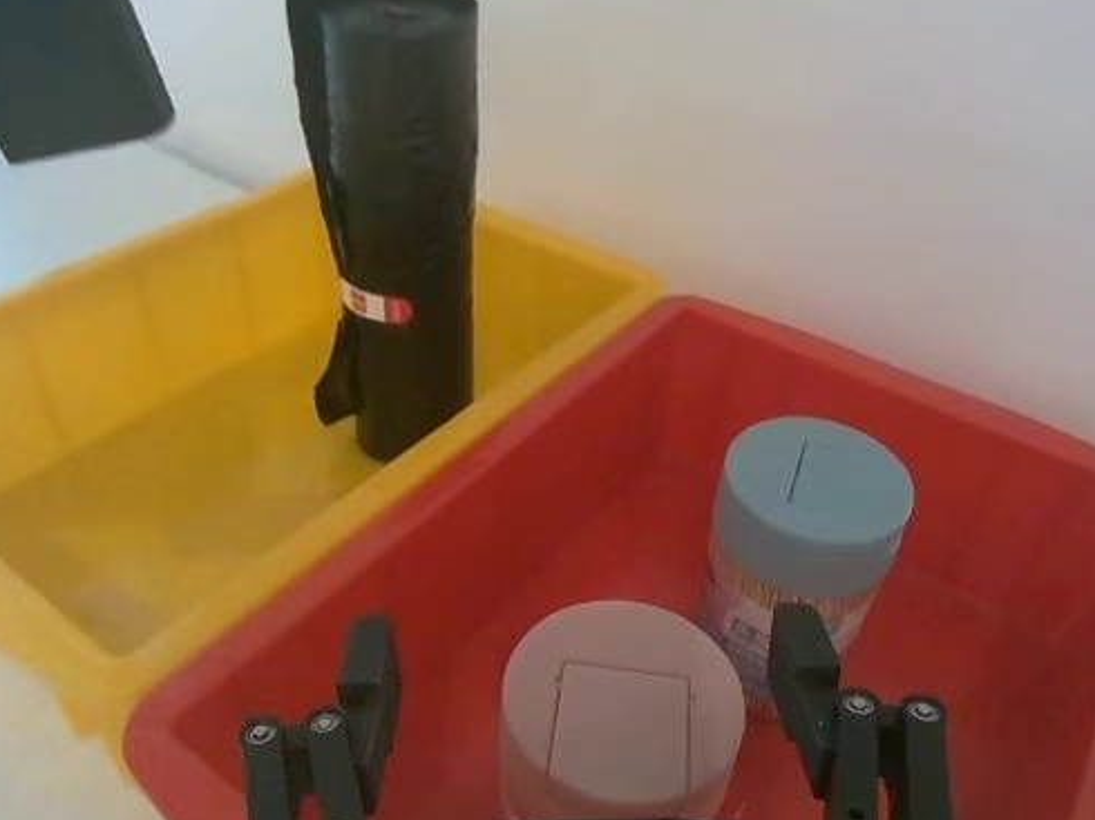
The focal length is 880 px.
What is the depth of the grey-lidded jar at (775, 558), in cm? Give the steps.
Physical size ≈ 4.4 cm
Edge pixels: (713, 535), (872, 595)
Size in the image = √((872 - 713)² + (595 - 535)²) = 170 px
Distance = focal length × physical size / size in the image = 880 × 4.4 / 170 = 22.8 cm
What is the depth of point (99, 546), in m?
0.309
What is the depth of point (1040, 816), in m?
0.201
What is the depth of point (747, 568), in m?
0.229
